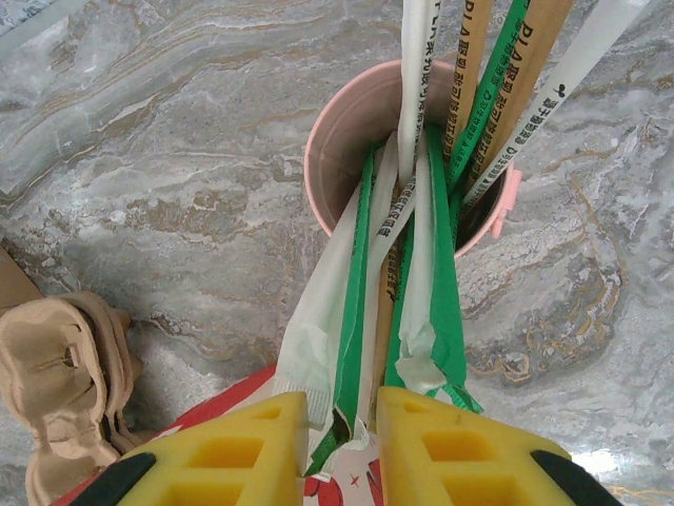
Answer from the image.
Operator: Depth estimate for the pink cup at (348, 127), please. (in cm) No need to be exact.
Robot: Approximately 21cm.
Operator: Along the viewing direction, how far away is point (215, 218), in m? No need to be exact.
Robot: It's 0.34m away.
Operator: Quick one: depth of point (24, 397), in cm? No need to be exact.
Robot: I'd say 33cm.
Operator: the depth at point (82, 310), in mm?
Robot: 310mm or so.
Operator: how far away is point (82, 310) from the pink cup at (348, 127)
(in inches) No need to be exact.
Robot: Just about 10in.
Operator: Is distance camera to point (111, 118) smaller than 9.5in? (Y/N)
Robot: N
